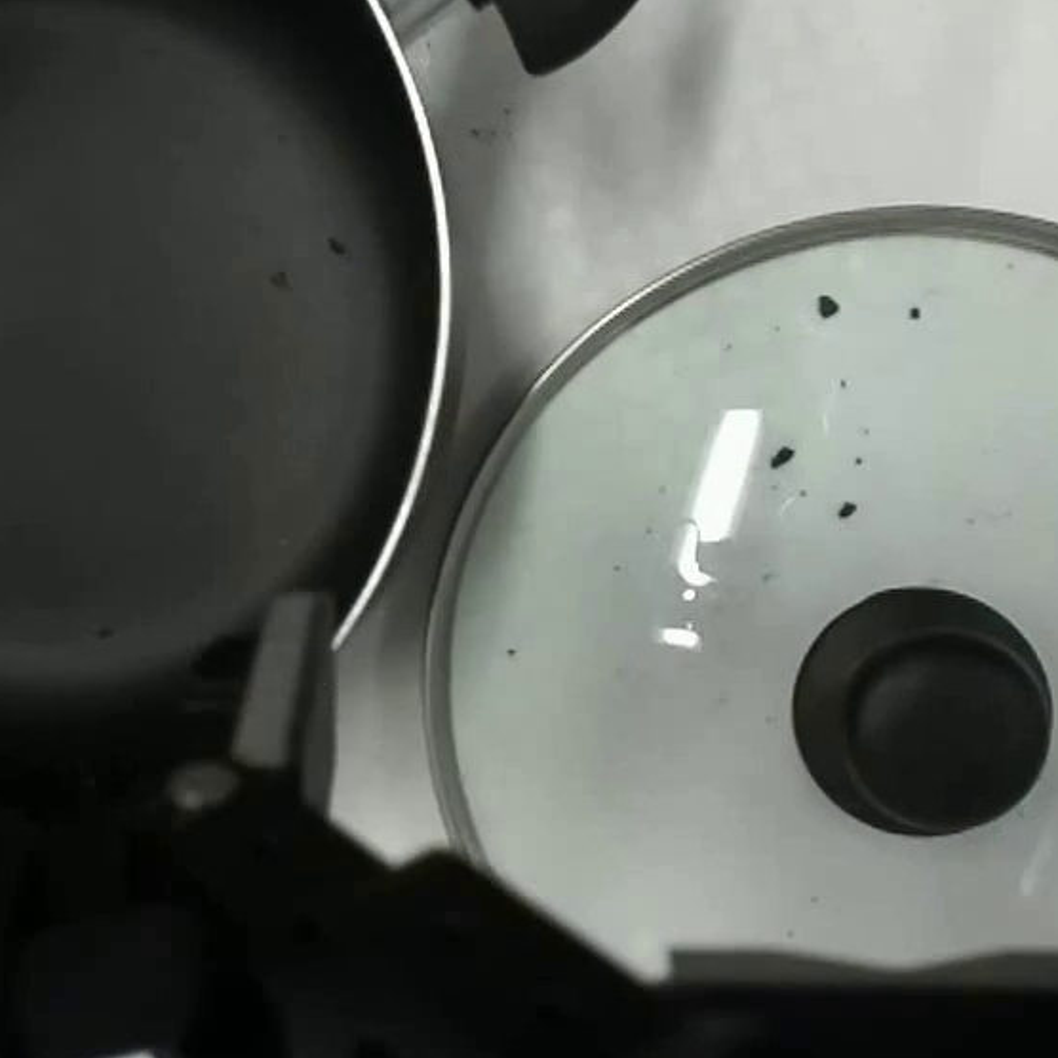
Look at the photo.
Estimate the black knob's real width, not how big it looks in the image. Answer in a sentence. It's about 6.3 cm across.
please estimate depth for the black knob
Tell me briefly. Somewhere near 35.1 cm.
